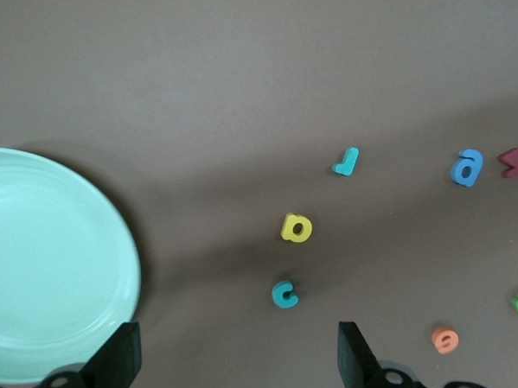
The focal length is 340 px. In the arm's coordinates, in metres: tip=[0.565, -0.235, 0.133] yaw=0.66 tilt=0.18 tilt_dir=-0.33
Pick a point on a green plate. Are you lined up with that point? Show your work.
Green plate: pixel (61, 263)
Going straight down, the gripper lands at: (234, 235)
Error right in the image ≈ -0.148 m
Error up in the image ≈ -0.014 m
Image right, in the arm's axes = (cos(yaw), sin(yaw)) = (cos(0.66), sin(0.66)) = (0.790, 0.613)
Image up, in the arm's axes = (-sin(yaw), cos(yaw)) = (-0.613, 0.790)
Move = error right · image right + error up · image up = -0.148 · (0.790, 0.613) + (-0.014) · (-0.613, 0.790) = (-0.108, -0.102) m
New position = tip + move = (0.565, -0.235) + (-0.108, -0.102) = (0.457, -0.337) m
Length of the move = √((-0.108)² + (-0.102)²) = 0.149 m
Lined up (within 0.02 m)? 0.149 ≥ 0.02, so no
